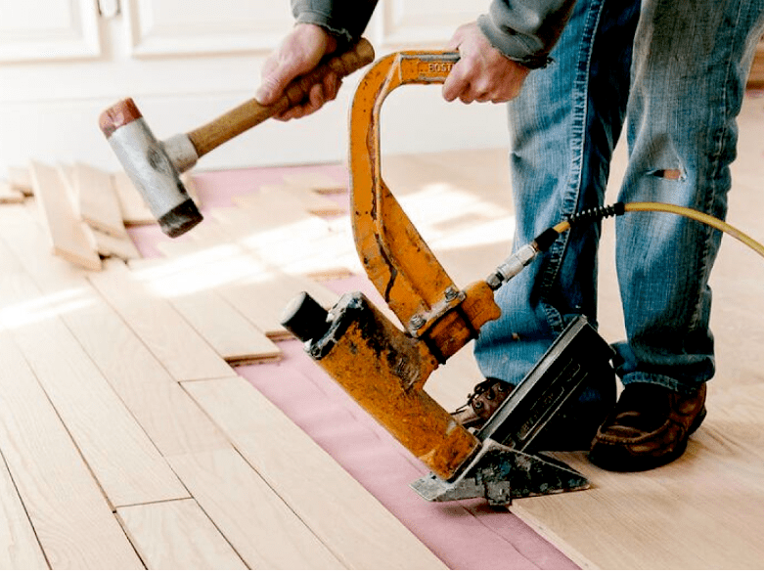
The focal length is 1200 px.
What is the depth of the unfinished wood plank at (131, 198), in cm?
293.6
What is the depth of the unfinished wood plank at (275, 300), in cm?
228.3
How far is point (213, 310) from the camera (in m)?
2.154
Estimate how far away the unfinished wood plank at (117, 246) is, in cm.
256.8
